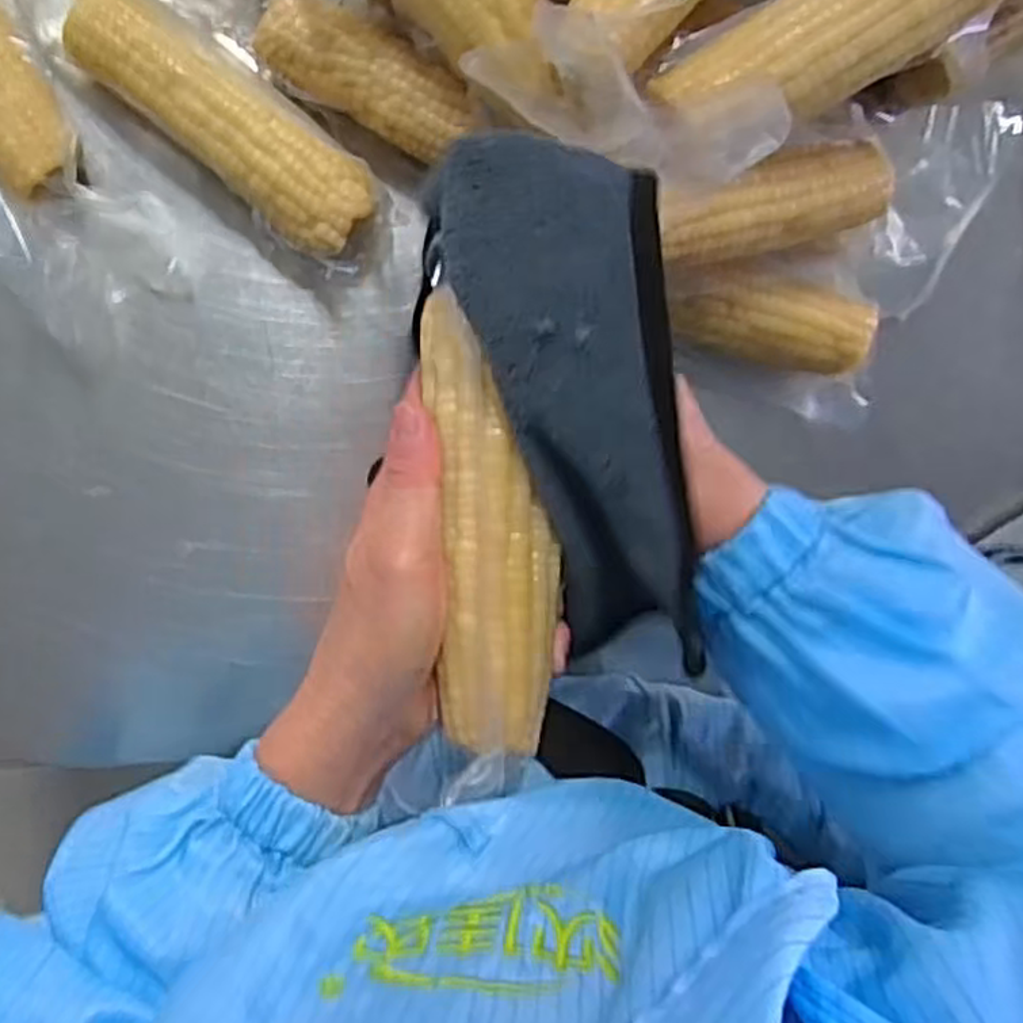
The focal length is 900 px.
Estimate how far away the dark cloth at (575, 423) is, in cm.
31.1
